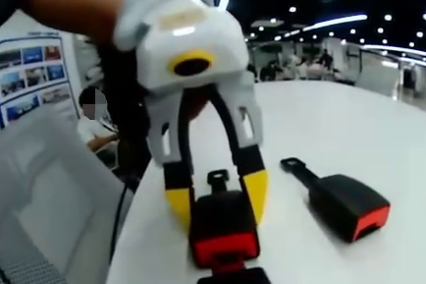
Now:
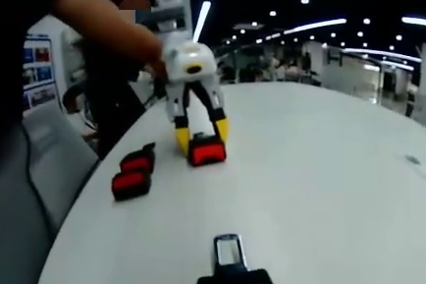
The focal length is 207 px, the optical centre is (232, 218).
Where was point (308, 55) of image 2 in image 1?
[328, 52]
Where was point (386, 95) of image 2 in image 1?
[406, 92]
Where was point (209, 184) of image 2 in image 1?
[376, 283]
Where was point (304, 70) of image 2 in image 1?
[326, 67]
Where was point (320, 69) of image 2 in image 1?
[341, 66]
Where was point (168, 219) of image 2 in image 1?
out of view
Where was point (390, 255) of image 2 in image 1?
out of view
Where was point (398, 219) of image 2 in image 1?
out of view
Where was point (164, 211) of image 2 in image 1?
out of view
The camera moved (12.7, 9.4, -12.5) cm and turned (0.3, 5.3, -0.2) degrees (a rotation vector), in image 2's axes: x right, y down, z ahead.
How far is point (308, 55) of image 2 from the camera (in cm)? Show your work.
Same point in image 1: (328, 52)
Lens distortion: too large to triangulate
Estimated depth ≈ 398.1 cm
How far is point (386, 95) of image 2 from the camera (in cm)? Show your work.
Same point in image 1: (406, 92)
Lens distortion: too large to triangulate
Estimated depth ≈ 345.2 cm
